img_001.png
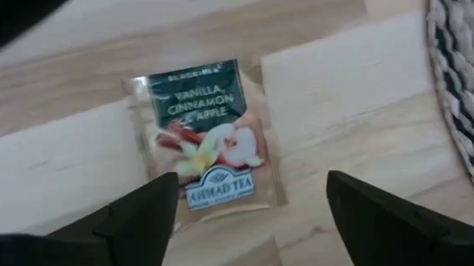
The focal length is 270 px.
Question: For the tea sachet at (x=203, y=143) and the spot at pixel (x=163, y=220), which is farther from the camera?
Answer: tea sachet at (x=203, y=143)

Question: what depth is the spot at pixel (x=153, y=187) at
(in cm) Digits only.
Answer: 8.7

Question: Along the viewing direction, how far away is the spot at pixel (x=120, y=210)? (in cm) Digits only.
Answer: 7.1

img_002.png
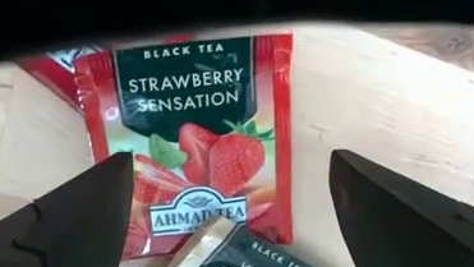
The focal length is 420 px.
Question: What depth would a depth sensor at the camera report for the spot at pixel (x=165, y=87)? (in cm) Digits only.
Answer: 13.1

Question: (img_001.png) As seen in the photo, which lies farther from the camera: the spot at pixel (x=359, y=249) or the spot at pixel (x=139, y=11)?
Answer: spot at pixel (x=139, y=11)

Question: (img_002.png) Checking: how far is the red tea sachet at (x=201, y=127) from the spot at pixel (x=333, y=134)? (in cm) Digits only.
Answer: 4.6

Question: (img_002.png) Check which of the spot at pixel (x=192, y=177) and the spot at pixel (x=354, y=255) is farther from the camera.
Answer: spot at pixel (x=192, y=177)

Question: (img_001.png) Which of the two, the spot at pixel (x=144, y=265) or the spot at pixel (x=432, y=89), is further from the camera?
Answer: spot at pixel (x=432, y=89)

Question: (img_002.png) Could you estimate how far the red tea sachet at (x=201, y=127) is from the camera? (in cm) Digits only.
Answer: 13.8

